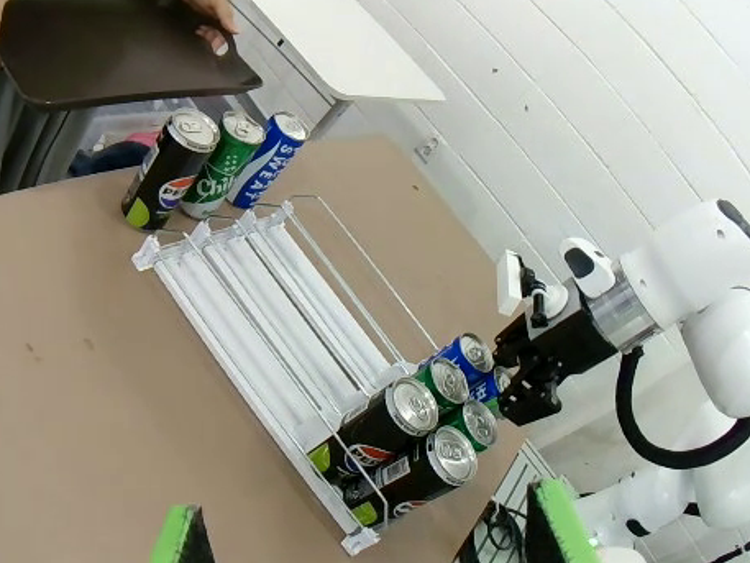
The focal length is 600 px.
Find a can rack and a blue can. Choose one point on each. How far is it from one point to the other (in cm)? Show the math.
Can rack: pixel (271, 317), depth ~ 66.4 cm
Blue can: pixel (468, 350), depth ~ 63.7 cm
Gap in the image plane ~ 22.1 cm
Depth gap = 66.4 - 63.7 = 2.7 cm
Total distance = sqrt(gap in the image plane**2 + depth gap**2) = sqrt(22.1**2 + 2.7**2) = 22.3 cm
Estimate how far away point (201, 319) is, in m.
0.59
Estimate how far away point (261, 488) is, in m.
0.54
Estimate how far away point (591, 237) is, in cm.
195.7
